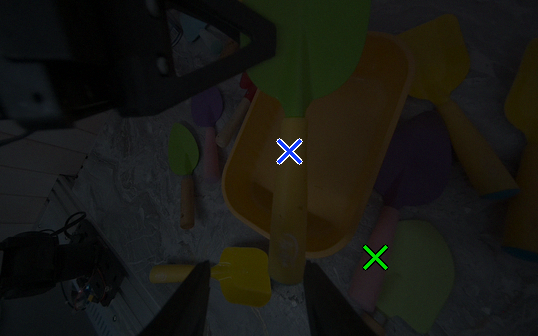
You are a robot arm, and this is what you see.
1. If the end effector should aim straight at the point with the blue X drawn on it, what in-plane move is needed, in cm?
1.9 cm to the right and 4.1 cm up
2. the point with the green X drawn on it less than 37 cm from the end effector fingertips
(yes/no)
yes
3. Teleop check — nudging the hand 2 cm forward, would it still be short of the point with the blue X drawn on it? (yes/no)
yes
